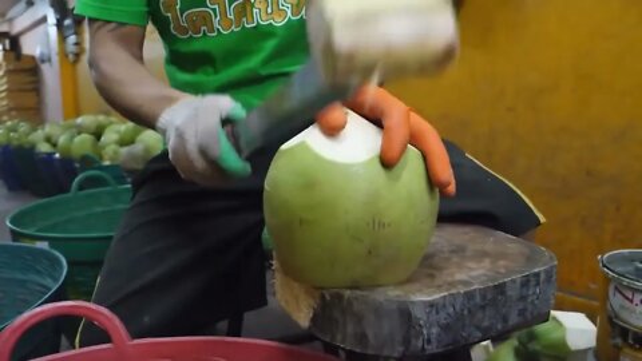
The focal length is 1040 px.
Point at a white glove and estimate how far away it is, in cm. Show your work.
Position in the image: (202, 138)
Edge pixels: (186, 98), (221, 181)
Apparent size = sqrt((221 - 186)^2 + (181 - 98)^2) = 90 px
Physical size: about 9.3 cm
Distance = focal length * physical size / apparent size = 1040 * 9.3 / 90 = 107.5 cm
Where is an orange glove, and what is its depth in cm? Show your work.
Position in the image: (395, 131)
Edge pixels: (337, 103), (454, 177)
Apparent size = sqrt((454 - 337)^2 + (177 - 103)^2) = 138 px
Physical size: about 14.8 cm
Distance = focal length * physical size / apparent size = 1040 * 14.8 / 138 = 111.5 cm
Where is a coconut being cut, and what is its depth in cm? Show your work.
Position in the image: (347, 210)
Edge pixels: (265, 213), (438, 207)
Apparent size = sqrt((438 - 265)^2 + (213 - 207)^2) = 173 px
Physical size: about 18.1 cm
Distance = focal length * physical size / apparent size = 1040 * 18.1 / 173 = 108.8 cm
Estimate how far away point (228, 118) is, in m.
1.074
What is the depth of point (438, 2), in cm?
79.6
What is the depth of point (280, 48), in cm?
141.3
